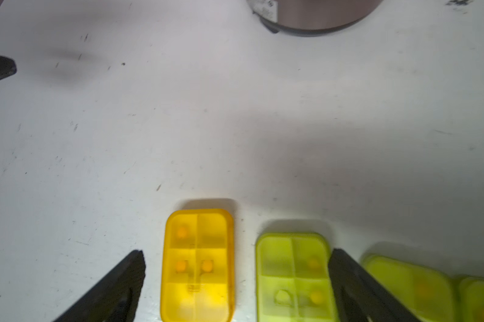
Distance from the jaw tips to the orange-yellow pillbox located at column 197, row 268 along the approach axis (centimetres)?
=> Along the gripper's pointing direction, the orange-yellow pillbox located at column 197, row 268 lies ahead of the fingertips by 6.4 cm.
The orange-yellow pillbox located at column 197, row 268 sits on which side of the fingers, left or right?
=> In this image, the orange-yellow pillbox located at column 197, row 268 sits on the gripper's left.
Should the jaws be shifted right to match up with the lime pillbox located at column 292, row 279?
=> yes
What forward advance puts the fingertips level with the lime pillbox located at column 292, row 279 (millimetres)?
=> The gripper's remaining advance to be level with the lime pillbox located at column 292, row 279 is 51 mm.
